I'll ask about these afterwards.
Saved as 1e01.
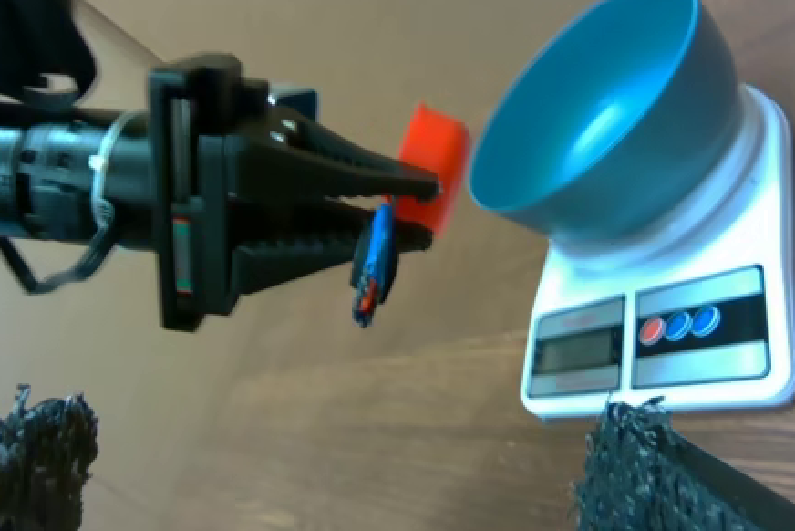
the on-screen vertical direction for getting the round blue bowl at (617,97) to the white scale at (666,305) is down
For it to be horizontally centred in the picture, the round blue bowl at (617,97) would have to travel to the left.
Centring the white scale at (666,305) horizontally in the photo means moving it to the left.
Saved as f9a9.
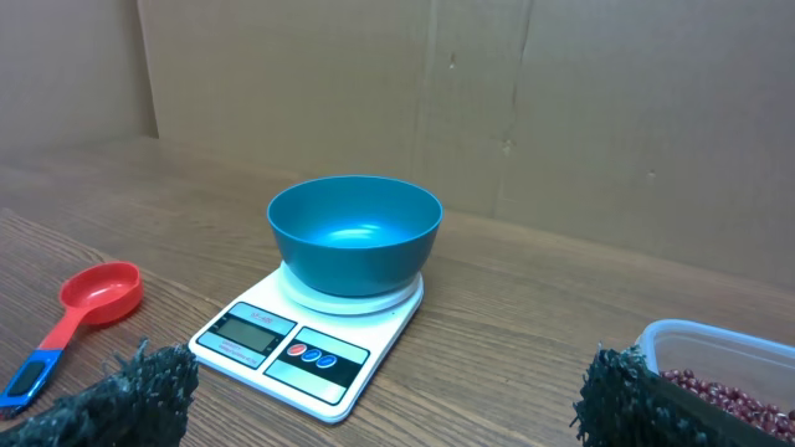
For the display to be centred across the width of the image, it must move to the right.
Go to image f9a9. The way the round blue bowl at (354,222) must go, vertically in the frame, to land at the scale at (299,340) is down.
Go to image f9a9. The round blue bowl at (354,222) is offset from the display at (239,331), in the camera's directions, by 3.5 inches right, 3.7 inches up and 4.8 inches forward.
